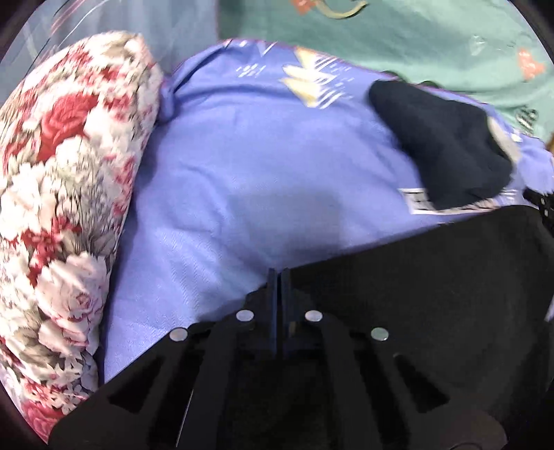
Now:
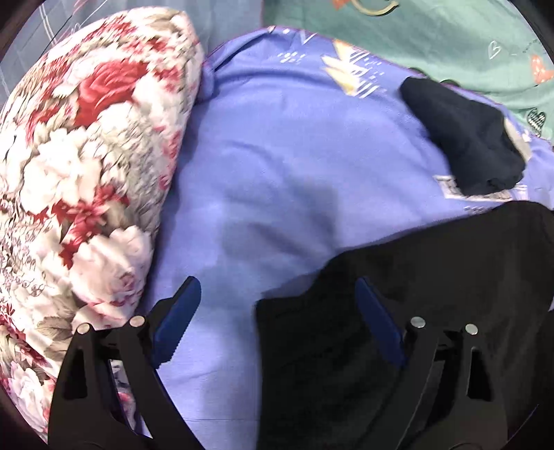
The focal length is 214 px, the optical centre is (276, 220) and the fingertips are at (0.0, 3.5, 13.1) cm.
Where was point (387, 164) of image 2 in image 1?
[344, 179]
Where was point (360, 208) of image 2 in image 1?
[308, 230]
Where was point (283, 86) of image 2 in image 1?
[240, 102]
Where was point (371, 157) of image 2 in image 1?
[327, 172]
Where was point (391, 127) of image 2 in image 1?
[352, 137]
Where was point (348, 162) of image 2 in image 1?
[302, 179]
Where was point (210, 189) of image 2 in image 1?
[163, 212]
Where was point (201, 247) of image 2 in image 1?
[153, 269]
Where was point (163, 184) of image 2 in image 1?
[120, 209]
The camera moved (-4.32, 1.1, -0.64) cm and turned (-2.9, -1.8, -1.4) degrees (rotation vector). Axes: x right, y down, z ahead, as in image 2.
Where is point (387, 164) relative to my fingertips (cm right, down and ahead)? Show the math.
Same point in image 1: (344, 179)
Lens distortion: too large to triangulate
Depth ~ 18.5 cm
Right of the camera ~ 11.0 cm
Down from the camera ~ -5.5 cm
Offset = (right, down, depth) - fingertips = (11.0, -5.5, 18.5) - (0.0, 3.5, 13.1) = (11.0, -9.0, 5.4) cm
Between the fingers? no
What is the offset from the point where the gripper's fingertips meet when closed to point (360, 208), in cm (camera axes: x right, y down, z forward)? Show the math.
Same point in image 1: (308, 230)
Lens distortion: too large to triangulate
Depth ~ 17.5 cm
Right of the camera ~ 7.3 cm
Down from the camera ~ -1.0 cm
Offset = (right, down, depth) - fingertips = (7.3, -1.0, 17.5) - (0.0, 3.5, 13.1) = (7.3, -4.5, 4.4) cm
Between the fingers? no
